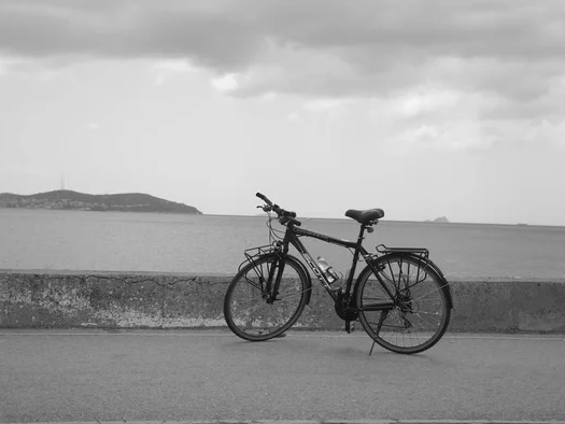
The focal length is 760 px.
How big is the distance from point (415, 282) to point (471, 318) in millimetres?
1223

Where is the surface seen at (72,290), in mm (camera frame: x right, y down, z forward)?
(-1920, 714, 6938)

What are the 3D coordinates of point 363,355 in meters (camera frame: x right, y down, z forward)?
(0.64, 1.13, 5.94)

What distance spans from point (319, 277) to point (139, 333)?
66.2 inches

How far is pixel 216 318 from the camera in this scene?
6957 millimetres

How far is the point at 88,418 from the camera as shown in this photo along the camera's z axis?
4.11 metres

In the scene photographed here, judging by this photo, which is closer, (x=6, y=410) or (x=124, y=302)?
(x=6, y=410)

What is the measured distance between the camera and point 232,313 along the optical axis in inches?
267

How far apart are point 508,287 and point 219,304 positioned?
2.78 metres

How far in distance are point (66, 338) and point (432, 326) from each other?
10.1 feet

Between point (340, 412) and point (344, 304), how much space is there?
2.16m

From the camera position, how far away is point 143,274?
7098 mm

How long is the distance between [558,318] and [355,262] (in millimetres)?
2338

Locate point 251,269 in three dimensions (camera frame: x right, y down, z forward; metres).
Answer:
(-0.27, 0.50, 6.56)

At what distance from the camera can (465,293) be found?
720cm

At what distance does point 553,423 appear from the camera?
13.7 ft

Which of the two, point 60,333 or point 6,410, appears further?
point 60,333

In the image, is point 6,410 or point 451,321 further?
point 451,321

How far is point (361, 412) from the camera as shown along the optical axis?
4.28 m

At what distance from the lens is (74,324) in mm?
6871

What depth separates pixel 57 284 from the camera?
693 cm
